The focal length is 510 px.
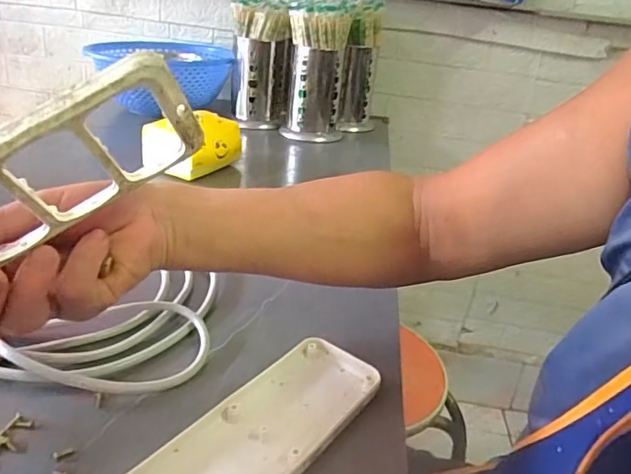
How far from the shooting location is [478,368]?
1.399m

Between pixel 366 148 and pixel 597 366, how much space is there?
2.441 feet

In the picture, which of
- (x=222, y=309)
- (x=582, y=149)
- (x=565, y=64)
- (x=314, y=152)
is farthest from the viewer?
(x=565, y=64)

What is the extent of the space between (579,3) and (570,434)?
3.628 ft

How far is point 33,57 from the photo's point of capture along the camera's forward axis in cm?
114.4

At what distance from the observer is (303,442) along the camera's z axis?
12.80 inches

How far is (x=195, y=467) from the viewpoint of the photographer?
1.002ft

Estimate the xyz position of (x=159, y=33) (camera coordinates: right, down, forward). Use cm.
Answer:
(-34.3, -44.9, 109.1)

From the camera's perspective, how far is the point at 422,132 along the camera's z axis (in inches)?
44.78

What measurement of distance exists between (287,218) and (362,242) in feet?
0.195

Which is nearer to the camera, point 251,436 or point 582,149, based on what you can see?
point 582,149

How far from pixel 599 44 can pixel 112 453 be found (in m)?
1.119

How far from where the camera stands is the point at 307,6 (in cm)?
82.3

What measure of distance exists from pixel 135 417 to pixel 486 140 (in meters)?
1.019

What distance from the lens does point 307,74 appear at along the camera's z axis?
2.885 feet

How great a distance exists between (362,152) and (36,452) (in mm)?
766

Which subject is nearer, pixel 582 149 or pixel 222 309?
pixel 582 149

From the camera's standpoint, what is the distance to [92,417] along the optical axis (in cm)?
33.2

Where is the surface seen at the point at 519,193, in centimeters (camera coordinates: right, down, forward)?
(12.8, -2.8, 32.2)

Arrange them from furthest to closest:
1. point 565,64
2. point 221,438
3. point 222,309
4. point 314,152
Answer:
point 565,64
point 314,152
point 222,309
point 221,438

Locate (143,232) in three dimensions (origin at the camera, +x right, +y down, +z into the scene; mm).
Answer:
(-112, -4, 332)

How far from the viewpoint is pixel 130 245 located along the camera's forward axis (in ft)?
1.073
